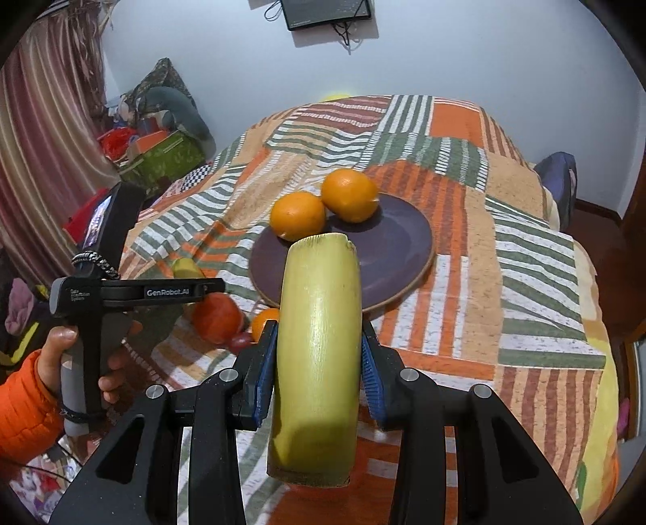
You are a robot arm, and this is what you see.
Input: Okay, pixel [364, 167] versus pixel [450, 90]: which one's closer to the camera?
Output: pixel [364, 167]
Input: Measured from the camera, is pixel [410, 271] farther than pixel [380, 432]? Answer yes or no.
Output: yes
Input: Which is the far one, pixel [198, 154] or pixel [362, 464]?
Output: pixel [198, 154]
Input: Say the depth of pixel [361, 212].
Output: around 26 centimeters
